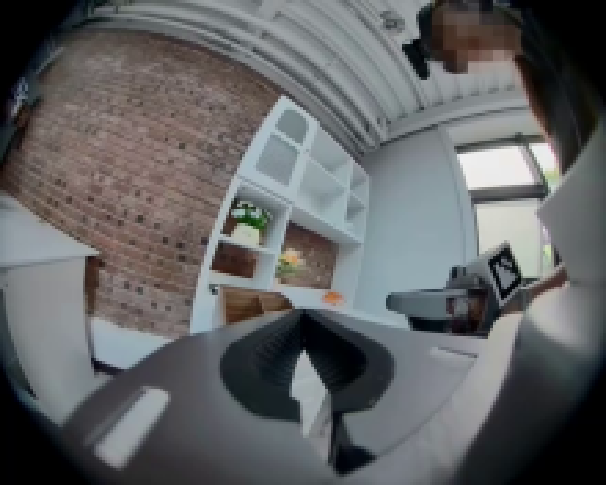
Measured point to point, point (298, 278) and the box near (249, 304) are 79.1 centimetres apart.
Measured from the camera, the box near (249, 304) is 33.8 centimetres away.
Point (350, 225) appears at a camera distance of 110.8 centimetres.
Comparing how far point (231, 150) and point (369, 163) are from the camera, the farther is point (369, 163).
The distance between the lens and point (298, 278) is 110.8 centimetres.
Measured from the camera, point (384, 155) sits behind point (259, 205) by 78.9 centimetres.
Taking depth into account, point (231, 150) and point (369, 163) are 169.9 centimetres apart.
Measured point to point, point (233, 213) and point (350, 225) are 86.8 centimetres apart.
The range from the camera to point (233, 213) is 57.2 centimetres.
